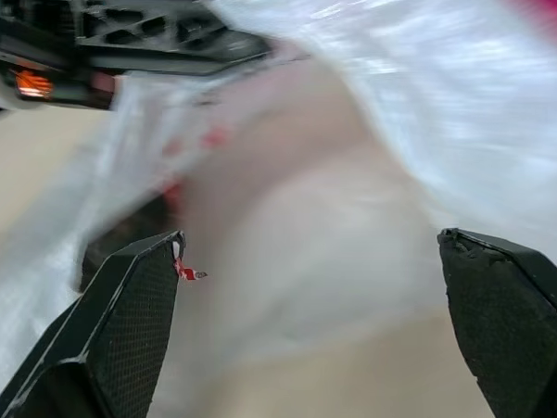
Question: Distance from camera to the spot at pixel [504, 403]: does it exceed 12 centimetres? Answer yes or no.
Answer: No.

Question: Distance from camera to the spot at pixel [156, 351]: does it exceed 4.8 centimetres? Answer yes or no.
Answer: Yes.

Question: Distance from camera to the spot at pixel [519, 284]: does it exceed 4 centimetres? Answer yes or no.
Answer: Yes.

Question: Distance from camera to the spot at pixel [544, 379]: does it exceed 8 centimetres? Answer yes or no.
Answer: No.

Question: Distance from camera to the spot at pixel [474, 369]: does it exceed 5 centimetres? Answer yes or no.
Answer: Yes.

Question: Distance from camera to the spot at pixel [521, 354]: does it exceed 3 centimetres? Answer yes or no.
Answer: Yes.

